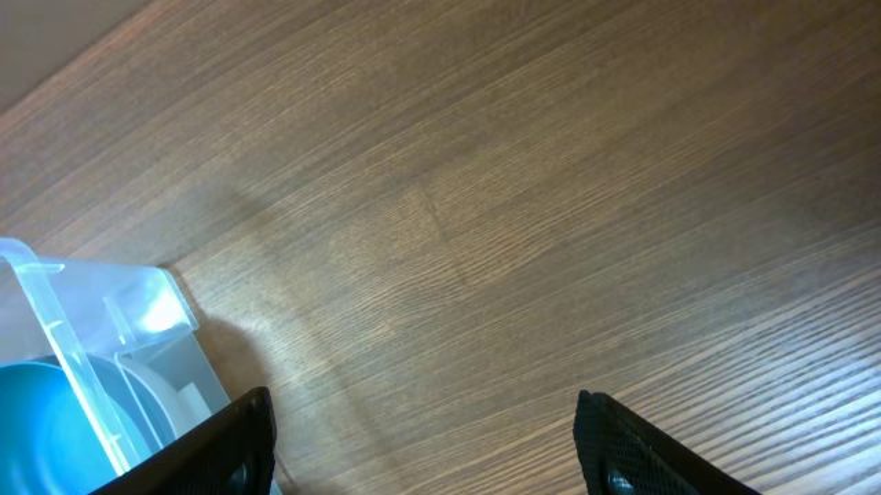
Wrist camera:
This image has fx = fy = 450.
### How much more forward travel do the fingers need to be level with the container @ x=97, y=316, in cm?
19

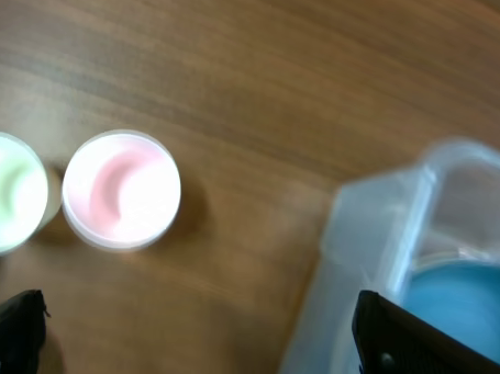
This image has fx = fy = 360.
### How much more forward travel do the fingers need to be level with the container @ x=458, y=208, in cm?
24

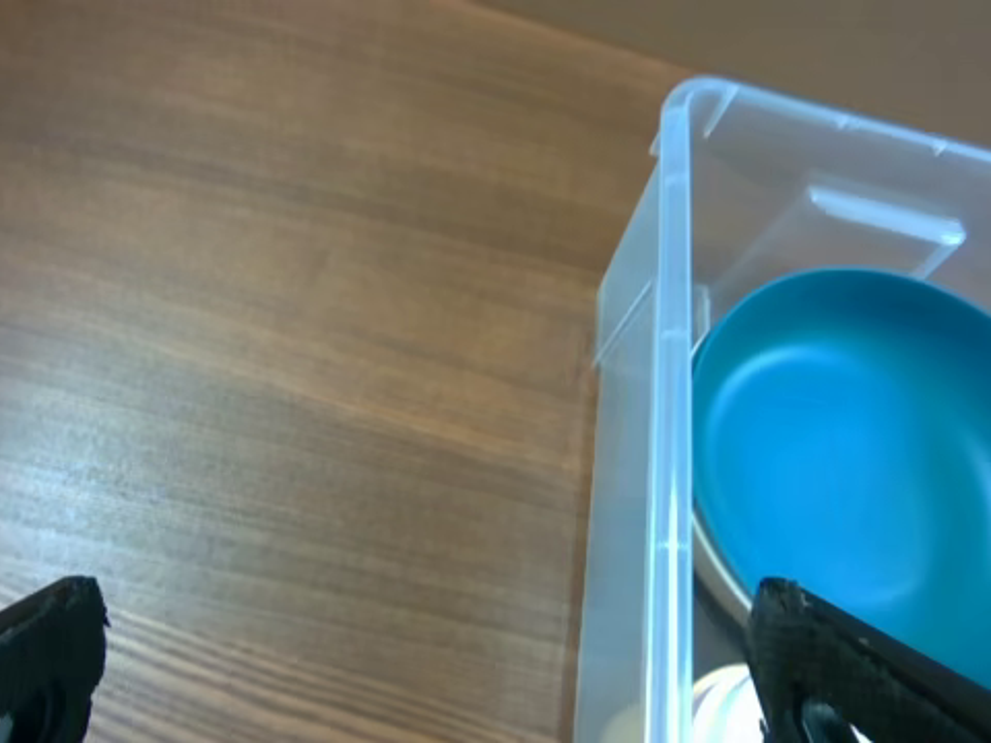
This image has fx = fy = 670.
### How much more forward travel do the fingers need to be level with the blue bowl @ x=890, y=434, in cm?
23

